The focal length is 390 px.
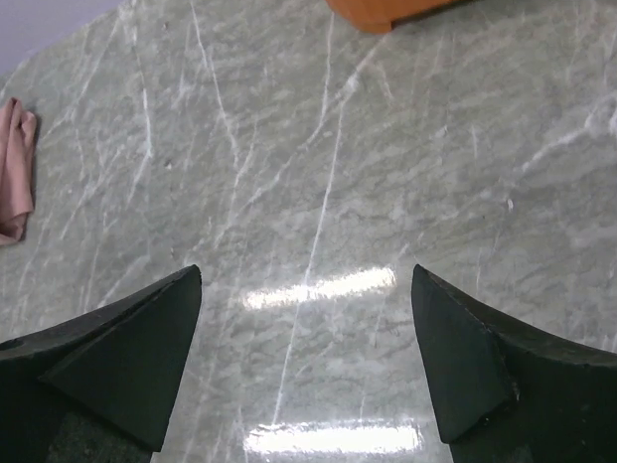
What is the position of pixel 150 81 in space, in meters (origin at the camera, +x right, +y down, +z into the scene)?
(-0.205, -0.194, 0.508)

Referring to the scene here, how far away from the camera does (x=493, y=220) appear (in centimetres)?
29.9

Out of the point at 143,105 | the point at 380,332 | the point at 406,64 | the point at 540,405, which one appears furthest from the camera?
the point at 143,105

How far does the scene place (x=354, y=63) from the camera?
38.0cm

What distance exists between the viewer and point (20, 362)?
6.3 centimetres

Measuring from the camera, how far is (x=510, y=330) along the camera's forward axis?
0.280 ft

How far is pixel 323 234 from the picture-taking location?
359 millimetres

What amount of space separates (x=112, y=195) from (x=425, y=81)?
0.39 metres

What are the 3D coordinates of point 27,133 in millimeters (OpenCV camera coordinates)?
(-419, -146, 586)

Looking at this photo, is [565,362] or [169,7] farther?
[169,7]

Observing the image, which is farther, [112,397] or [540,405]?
[112,397]

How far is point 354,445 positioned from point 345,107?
298 millimetres

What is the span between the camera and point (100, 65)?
56.3 cm

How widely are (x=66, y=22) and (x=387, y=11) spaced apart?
0.54m

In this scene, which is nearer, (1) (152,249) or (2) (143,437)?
(2) (143,437)

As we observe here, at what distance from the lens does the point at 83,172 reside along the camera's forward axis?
20.88 inches

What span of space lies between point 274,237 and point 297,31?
22.7cm

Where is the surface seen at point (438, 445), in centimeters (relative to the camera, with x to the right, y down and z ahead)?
(9.6, 15.8, 28.5)

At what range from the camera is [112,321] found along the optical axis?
0.09m

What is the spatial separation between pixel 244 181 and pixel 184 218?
0.09 m

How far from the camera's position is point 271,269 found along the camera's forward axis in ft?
1.23

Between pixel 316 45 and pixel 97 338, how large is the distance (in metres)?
0.39

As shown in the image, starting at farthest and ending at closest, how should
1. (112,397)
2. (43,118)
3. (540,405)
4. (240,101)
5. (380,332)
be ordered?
(43,118), (240,101), (380,332), (112,397), (540,405)
